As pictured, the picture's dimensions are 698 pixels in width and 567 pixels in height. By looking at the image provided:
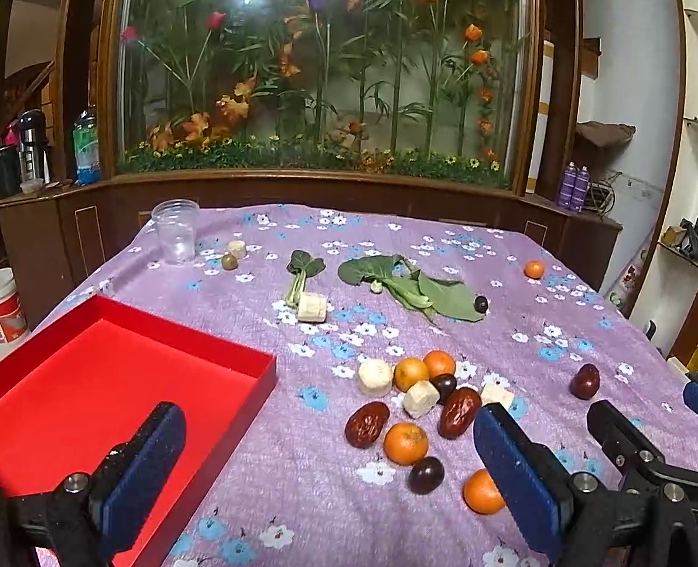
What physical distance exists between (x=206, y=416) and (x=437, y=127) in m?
1.490

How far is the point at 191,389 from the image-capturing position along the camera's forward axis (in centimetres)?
28.7

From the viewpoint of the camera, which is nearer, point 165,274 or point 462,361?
point 462,361

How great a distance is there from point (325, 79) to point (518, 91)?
2.849 ft

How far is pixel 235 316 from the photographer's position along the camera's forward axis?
1.326 ft

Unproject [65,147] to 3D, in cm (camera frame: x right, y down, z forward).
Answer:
(-120.9, -61.4, 111.8)

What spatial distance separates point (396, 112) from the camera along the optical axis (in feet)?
4.529

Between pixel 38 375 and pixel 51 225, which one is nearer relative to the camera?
pixel 38 375

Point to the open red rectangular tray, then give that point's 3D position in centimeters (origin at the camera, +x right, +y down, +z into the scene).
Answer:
(267, 370), at (-6.7, 7.2, 28.7)

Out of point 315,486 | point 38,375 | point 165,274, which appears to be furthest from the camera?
point 165,274

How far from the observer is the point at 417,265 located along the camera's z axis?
0.588 metres

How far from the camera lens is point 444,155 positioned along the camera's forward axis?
147.5 centimetres

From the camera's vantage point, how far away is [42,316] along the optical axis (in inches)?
50.38

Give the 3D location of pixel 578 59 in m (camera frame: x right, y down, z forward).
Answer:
(1.093, -1.068, 1.192)

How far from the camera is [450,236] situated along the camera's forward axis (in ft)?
2.431

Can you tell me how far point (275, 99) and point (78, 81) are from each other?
0.958 metres

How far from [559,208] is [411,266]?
1273mm

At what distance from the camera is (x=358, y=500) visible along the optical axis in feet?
0.708
